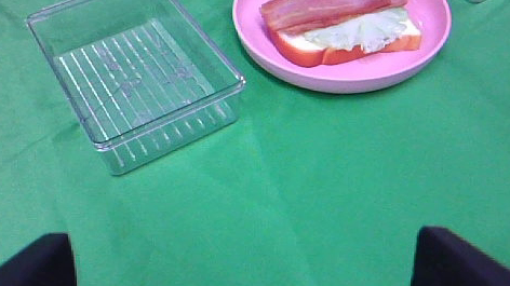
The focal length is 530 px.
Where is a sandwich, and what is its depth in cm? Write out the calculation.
Location: (344, 16)
Edge pixels: (268, 31), (404, 6)
Span in the image = √((404 - 268)² + (31 - 6)²) = 138 px
Real span ≈ 13.8 cm
Distance = focal length × real span / span in the image = 530 × 13.8 / 138 = 53.0 cm
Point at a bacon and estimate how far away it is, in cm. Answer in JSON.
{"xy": [298, 13], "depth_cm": 51.7}
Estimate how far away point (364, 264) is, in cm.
38.3
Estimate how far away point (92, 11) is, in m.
0.536
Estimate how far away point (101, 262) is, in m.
0.391
